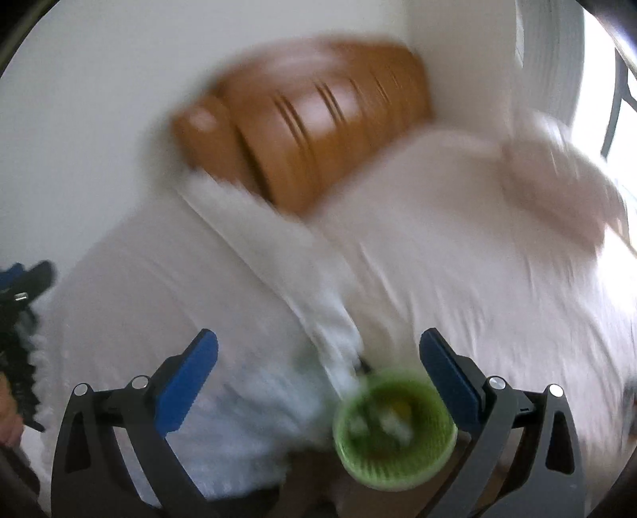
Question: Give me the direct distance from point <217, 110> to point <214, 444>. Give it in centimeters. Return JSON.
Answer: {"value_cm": 77.1}

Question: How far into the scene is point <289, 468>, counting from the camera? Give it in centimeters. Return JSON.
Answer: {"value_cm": 64.4}

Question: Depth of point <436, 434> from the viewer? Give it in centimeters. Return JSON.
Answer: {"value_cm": 44.3}

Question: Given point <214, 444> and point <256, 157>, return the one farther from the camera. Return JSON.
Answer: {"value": "point <256, 157>"}

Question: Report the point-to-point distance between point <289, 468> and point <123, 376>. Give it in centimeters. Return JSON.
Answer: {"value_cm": 68.9}

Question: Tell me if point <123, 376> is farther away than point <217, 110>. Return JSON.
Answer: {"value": false}

